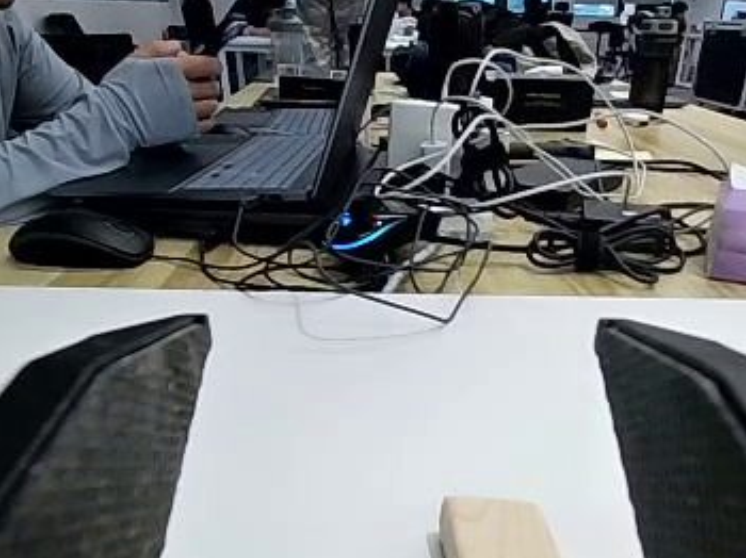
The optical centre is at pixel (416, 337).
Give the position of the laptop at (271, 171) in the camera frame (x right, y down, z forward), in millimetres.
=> (-131, -146, 649)
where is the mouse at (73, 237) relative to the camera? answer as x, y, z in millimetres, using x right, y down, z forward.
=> (-251, -60, 494)
